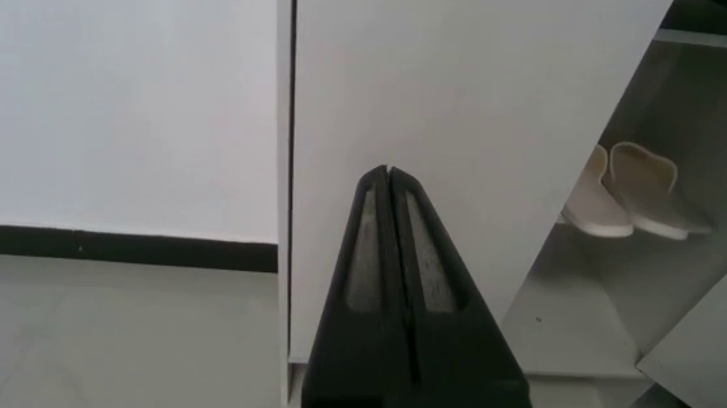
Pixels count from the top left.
distance from pixel (576, 278) to pixel (582, 46)?
1: 50.3 centimetres 2: 32.3 centimetres
1
What is the distance between the camera and pixel (390, 50)?
1: 4.1 centimetres 2: 27.0 centimetres 3: 7.7 centimetres 4: 14.4 centimetres
2
Length of the straight line joining pixel (26, 22) and pixel (328, 149)?
1: 48.5 centimetres 2: 105.0 centimetres
1
How far away from the viewer does pixel (328, 149) sit?
1: 31.3 centimetres 2: 47.8 centimetres 3: 73.0 centimetres 4: 20.5 centimetres
1
What's the distance from my viewpoint to pixel (582, 46)?
1: 56.1 centimetres 2: 27.9 centimetres 3: 112.6 centimetres 4: 13.9 centimetres
2
distance from camera to pixel (576, 278)?
1: 68.7 centimetres 2: 31.7 centimetres 3: 148.8 centimetres 4: 14.6 centimetres
1
Which one is more in the foreground, pixel (26, 22) or pixel (282, 137)?
1: pixel (282, 137) 2: pixel (26, 22)
1
At what distance from the camera does pixel (188, 217) appear?
1: 48.3 centimetres 2: 71.1 centimetres
2
